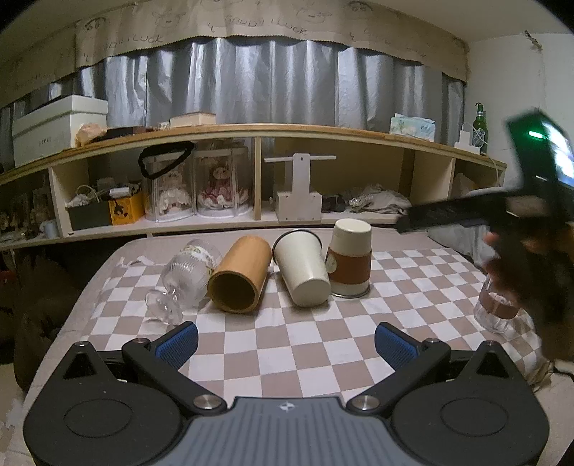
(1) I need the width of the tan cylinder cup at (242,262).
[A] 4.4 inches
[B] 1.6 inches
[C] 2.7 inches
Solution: C
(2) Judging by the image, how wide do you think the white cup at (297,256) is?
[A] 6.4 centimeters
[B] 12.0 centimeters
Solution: A
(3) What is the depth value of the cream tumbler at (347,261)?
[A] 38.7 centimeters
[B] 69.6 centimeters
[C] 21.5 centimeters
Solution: A
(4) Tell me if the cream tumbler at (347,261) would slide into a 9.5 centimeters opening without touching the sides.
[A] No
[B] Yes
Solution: B
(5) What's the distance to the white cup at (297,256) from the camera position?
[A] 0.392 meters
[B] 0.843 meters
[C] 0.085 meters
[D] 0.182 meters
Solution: A
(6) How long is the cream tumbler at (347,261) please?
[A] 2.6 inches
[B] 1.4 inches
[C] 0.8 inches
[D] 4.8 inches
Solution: D
